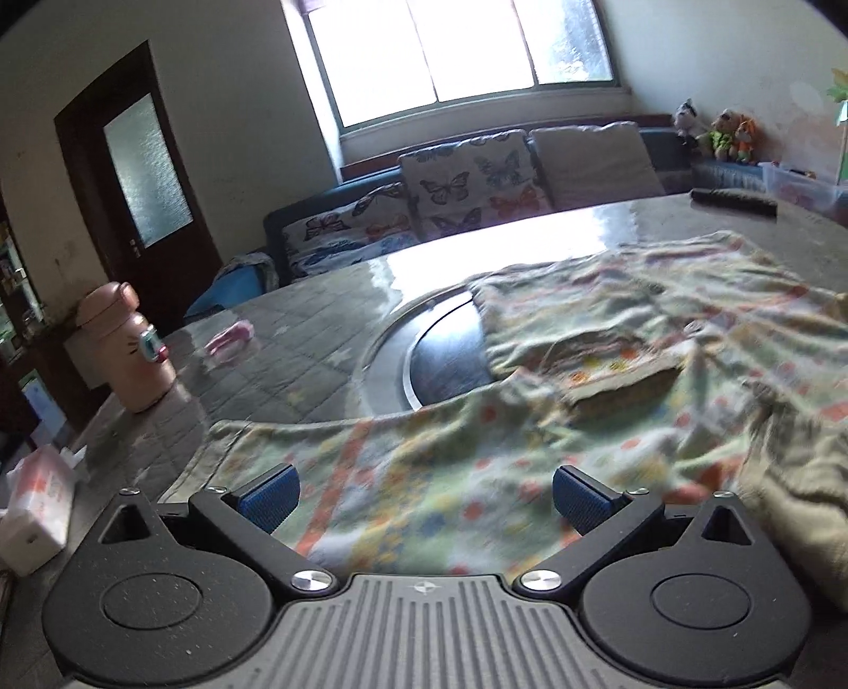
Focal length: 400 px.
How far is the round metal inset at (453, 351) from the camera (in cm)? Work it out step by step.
Physical span ~ 6.3 cm
Edge pixels: (409, 369), (483, 340)
Apparent span = sqrt((483 - 409)**2 + (369 - 340)**2) = 79 px
Distance = focal length * physical span / apparent span = 400 * 6.3 / 79 = 31.9 cm
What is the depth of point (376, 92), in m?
2.108
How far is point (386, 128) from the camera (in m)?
2.126
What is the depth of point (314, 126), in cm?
160.9
